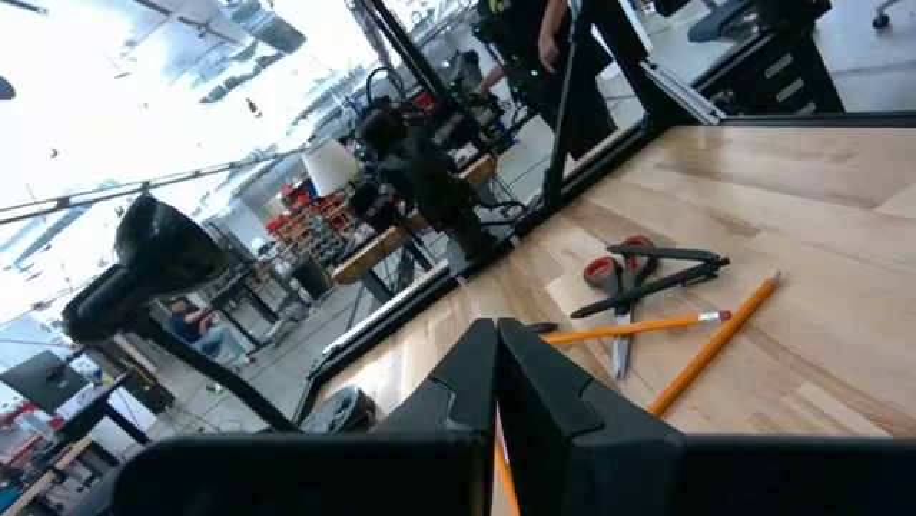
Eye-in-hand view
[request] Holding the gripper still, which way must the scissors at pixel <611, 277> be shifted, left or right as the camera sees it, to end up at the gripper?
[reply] Left
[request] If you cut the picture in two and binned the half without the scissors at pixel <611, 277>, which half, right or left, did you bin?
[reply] Left
